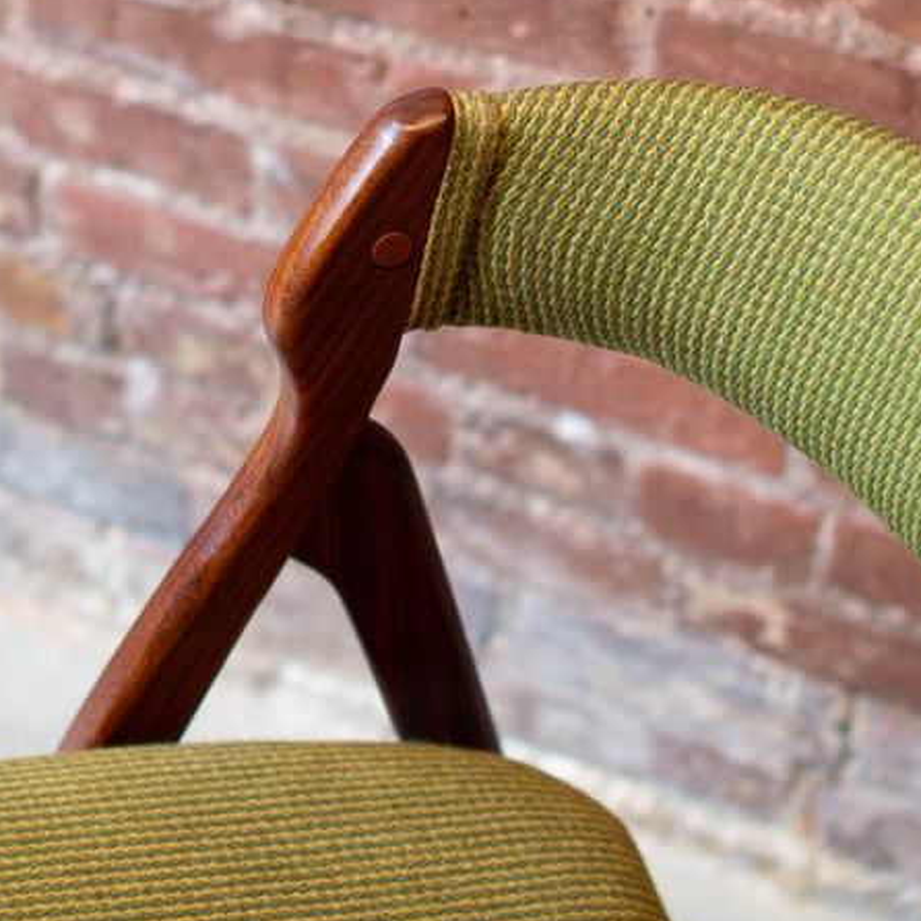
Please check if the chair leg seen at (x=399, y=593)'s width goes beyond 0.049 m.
No
